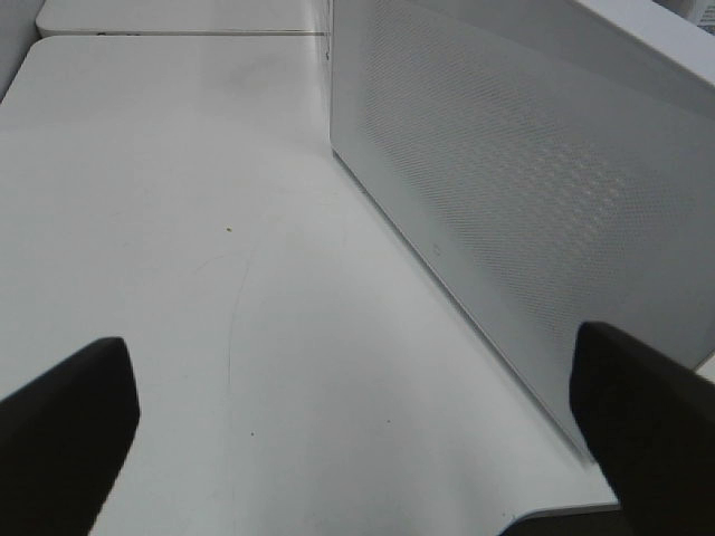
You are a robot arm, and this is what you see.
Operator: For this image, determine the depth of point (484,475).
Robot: 0.351 metres
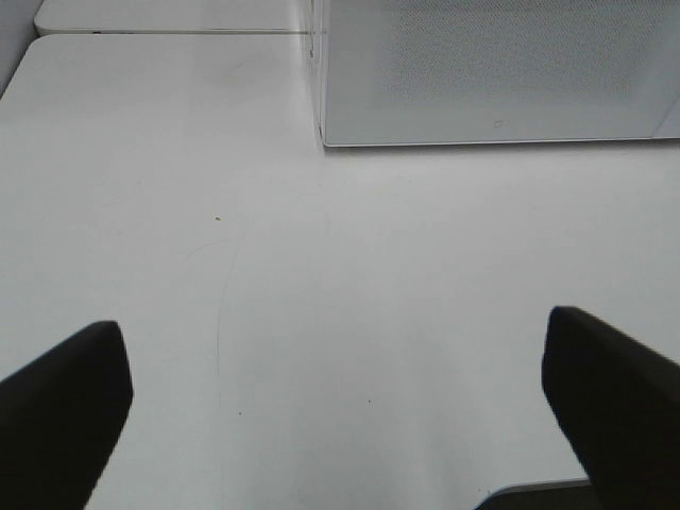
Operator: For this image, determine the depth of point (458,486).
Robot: 0.337 metres
